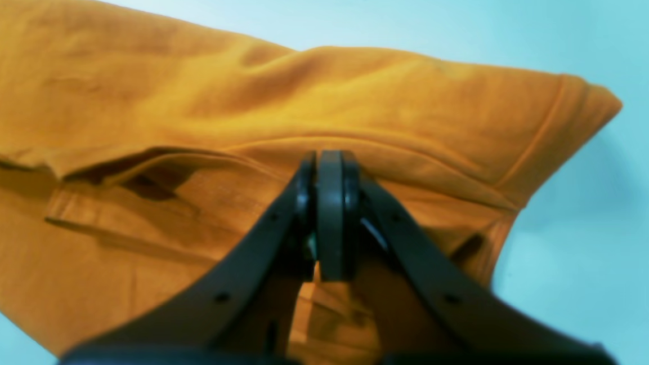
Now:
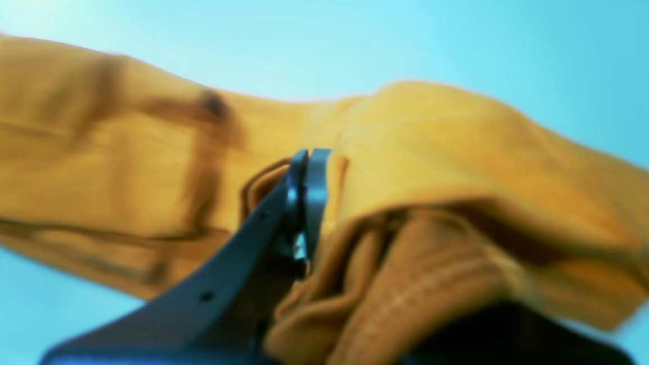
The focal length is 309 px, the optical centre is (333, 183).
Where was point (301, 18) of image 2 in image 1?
out of view
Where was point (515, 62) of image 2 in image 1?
out of view
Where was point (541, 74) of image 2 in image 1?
out of view
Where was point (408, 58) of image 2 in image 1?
out of view
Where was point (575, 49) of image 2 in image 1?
out of view
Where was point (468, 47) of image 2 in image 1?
out of view
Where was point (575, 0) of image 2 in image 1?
out of view
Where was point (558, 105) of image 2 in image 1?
out of view
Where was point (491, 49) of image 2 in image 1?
out of view
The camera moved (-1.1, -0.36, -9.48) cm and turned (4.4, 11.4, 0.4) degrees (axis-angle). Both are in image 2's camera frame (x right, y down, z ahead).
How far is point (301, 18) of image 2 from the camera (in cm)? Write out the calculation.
Match in image 1: out of view, so can't triangulate
Depth by eye ≈ 26.5 cm
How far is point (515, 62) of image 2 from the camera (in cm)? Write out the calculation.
Match in image 1: out of view, so can't triangulate
Depth by eye ≈ 27.2 cm
